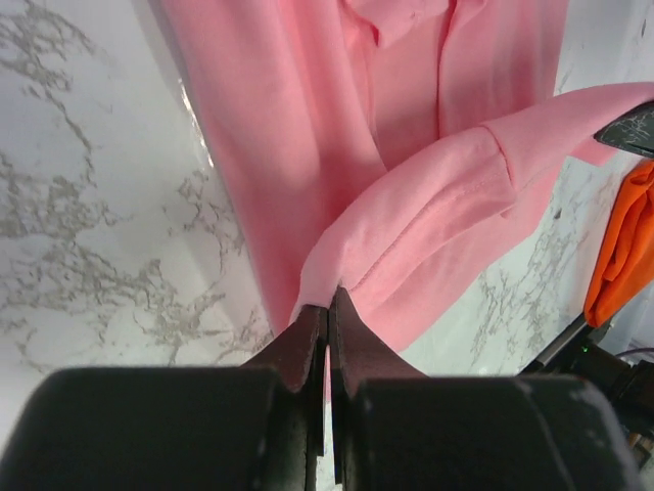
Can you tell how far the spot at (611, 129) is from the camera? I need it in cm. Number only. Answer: 19.9
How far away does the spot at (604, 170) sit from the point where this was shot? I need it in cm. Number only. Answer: 37.7
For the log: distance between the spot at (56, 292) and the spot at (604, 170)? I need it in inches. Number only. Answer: 17.2
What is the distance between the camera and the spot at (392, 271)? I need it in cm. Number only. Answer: 17.7
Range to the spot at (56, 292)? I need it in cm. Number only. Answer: 13.6
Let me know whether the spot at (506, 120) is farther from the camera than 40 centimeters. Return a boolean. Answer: False
